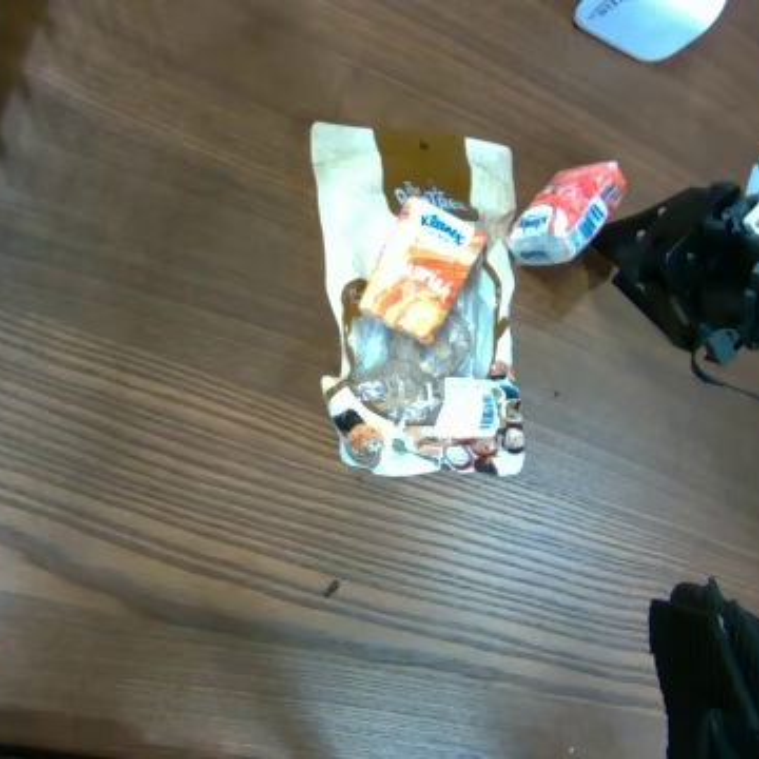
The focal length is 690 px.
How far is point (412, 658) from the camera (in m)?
0.463
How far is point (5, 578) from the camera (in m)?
0.380
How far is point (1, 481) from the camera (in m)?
0.379
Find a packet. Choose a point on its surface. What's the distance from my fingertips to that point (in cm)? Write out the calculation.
Where the fingertips would meet: pixel (314, 623), depth ~ 9.5 cm
Packet: pixel (424, 393), depth ~ 43.4 cm
Forward = object depth - fingertip depth = 43.4 - 9.5 = 33.9 cm
Right of the fingertips ~ 6.7 cm
Down from the fingertips ~ -2.6 cm
Total distance = sqrt(forward**2 + right**2 + down**2) = sqrt(33.9**2 + 6.7**2 + (-2.6)**2) = 34.7 cm
